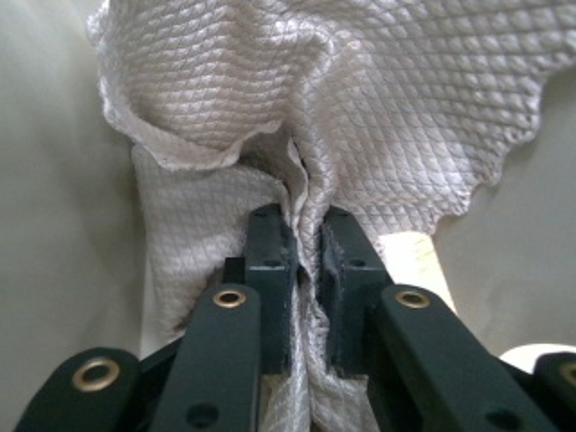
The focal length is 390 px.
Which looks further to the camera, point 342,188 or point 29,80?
point 29,80

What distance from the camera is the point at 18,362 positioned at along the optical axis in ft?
0.35

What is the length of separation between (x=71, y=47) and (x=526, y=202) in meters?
0.17

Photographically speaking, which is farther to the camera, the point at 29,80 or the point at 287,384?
the point at 29,80

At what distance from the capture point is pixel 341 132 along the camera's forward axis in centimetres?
10.7

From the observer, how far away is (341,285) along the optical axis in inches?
3.12

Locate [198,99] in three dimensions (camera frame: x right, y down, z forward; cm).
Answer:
(-2.2, -2.9, 9.6)

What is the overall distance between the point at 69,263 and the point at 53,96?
0.211 ft

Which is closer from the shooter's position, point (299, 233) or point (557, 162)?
point (299, 233)

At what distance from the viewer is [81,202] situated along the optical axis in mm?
124

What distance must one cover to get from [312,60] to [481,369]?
0.247 ft

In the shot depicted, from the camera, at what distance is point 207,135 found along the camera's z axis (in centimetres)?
10.2

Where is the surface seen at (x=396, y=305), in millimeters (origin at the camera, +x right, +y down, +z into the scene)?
(19, 16, 71)

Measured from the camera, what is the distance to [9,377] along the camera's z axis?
105 millimetres

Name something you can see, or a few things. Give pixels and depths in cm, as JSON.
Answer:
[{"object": "cloth", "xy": [346, 99], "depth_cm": 10.3}]

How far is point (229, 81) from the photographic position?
96 millimetres

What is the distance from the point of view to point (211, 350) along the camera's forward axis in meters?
0.06

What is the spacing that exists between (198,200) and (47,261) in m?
0.06
